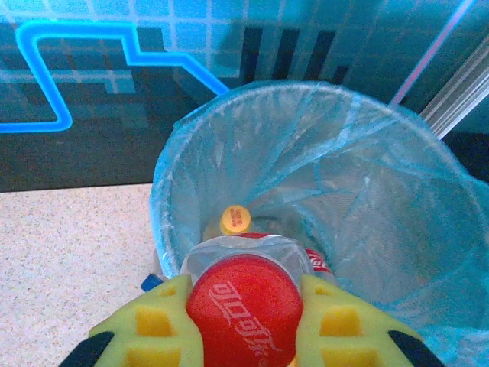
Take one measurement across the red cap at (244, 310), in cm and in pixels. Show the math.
Actual size ~ 2.8 cm
Edges: (187, 310), (301, 310)
Size in the image = 301 - 187 = 114 px
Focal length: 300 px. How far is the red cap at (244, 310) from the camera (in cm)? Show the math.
Depth = focal length * actual size / size in the image = 300 * 2.8 / 114 = 7.4 cm
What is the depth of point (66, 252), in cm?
46.0
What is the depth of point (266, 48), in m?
0.347
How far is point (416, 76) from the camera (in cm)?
41.3
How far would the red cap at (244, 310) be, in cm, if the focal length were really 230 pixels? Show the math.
Depth = focal length * actual size / size in the image = 230 * 2.8 / 114 = 5.6 cm
